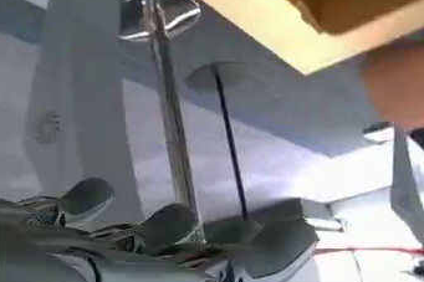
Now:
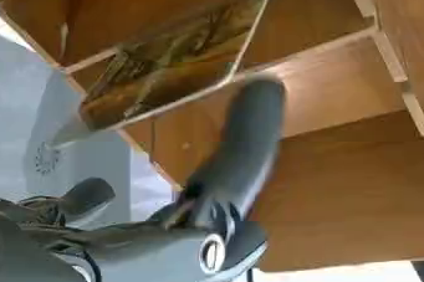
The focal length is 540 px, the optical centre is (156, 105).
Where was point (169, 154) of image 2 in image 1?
out of view
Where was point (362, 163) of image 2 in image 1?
out of view
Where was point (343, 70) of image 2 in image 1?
out of view
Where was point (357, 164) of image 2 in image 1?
out of view
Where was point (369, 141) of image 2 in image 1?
out of view
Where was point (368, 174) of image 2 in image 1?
out of view
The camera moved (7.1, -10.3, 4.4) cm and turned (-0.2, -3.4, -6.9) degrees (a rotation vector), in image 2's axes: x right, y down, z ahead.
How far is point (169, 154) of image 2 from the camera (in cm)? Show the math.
Match in image 1: out of view, so can't triangulate
Depth ≈ 22.4 cm
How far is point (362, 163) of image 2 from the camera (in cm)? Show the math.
Match in image 1: out of view, so can't triangulate
Depth ≈ 23.2 cm
